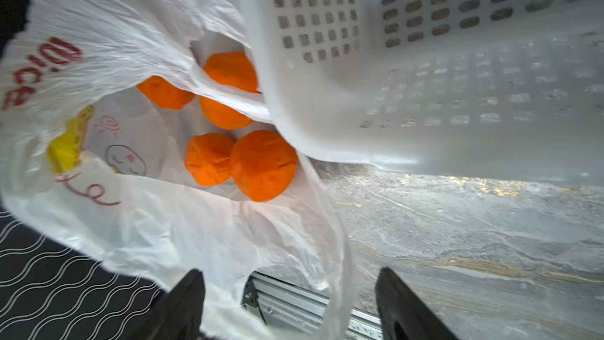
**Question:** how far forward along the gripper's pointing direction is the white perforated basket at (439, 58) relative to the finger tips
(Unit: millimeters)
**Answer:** Roughly 119mm.

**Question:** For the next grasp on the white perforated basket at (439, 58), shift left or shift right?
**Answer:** right

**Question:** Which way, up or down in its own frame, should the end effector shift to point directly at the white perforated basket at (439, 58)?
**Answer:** It's up.

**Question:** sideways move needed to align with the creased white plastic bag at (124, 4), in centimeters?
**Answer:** 12.8cm left, more or less.

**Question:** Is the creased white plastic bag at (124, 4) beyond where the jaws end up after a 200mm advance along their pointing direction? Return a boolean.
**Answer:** false

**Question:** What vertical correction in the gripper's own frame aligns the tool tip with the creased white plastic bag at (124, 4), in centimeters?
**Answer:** The gripper should go 10.0cm up.

